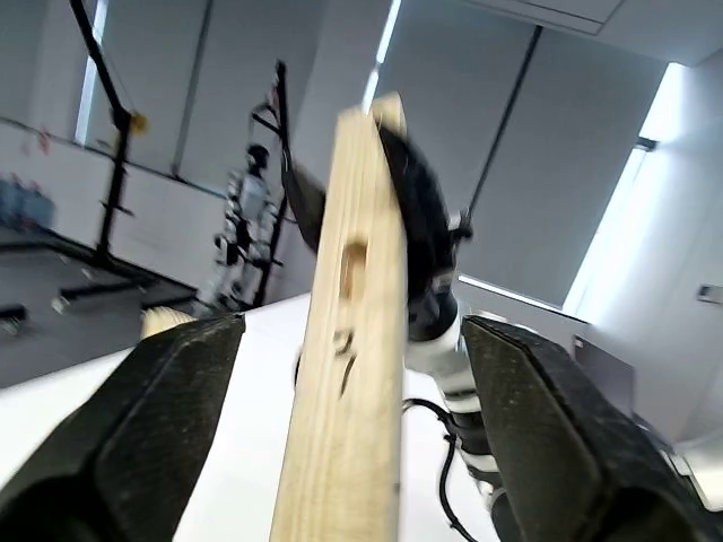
Roughly how far is pixel (209, 409) from pixel (530, 368) in the actual scene in inches? Tell me briefly.
About 2.7 inches apart.
Identify the one closer to the camera: pixel (421, 338) or pixel (359, 364). Answer in a sentence.
Pixel (359, 364) is closer.
So how far away from us is pixel (496, 359) in this picture in inches? Tell me briefly.
Looks like 3.1 inches.
In this picture, how far from the camera is pixel (530, 368) in inches? Tell me briefly.
2.6 inches.
checking depth order, pixel (470, 333) or pixel (559, 386) nearer the camera? Answer in a sentence.
Pixel (559, 386) is closer to the camera.
What's the straight distance from pixel (496, 359) over to pixel (559, 386) in inches? Tell me briefly.
Just about 0.7 inches.
